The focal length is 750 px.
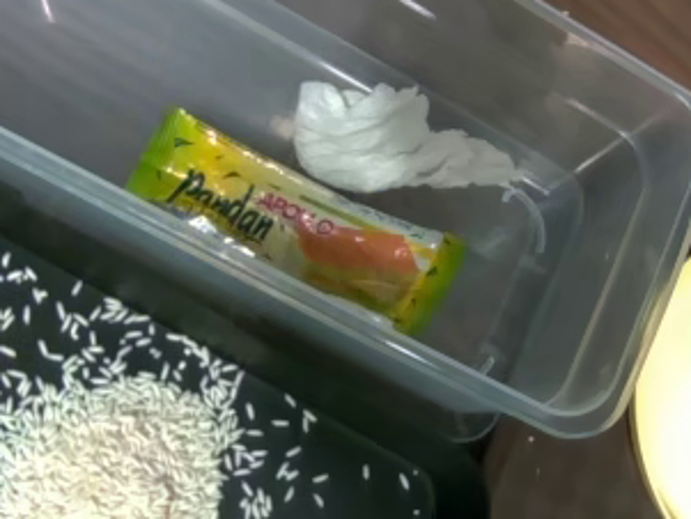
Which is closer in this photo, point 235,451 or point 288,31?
point 235,451

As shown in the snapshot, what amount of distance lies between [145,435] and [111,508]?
0.030 metres

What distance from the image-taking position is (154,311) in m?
0.307

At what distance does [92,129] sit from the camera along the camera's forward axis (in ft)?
1.066

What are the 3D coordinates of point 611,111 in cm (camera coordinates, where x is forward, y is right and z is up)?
(27.8, 10.1, 5.6)

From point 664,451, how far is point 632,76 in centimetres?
17.0

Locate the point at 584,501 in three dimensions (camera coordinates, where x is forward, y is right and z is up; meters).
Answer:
(0.318, 0.106, -0.108)

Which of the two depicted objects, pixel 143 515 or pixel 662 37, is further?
pixel 662 37

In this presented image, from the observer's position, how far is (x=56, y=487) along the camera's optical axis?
0.285 meters

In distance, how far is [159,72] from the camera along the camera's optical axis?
33.6 cm

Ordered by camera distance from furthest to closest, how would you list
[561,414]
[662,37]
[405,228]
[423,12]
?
[662,37] > [405,228] > [423,12] > [561,414]

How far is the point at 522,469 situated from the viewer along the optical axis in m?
0.317

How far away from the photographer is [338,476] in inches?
11.98

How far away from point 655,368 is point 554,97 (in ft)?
0.445

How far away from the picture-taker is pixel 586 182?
1.076 ft

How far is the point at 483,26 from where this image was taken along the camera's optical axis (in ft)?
0.899

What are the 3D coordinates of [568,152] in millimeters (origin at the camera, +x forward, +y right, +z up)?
(319, 97, 46)

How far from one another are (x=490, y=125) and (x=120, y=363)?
7.42 inches

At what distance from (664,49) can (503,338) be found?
18.7cm

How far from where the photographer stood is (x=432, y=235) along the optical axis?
0.312 m

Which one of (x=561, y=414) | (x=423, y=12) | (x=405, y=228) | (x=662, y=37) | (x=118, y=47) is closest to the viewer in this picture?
(x=561, y=414)

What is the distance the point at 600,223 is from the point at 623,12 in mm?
145

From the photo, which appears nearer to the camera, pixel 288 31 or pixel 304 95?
pixel 304 95
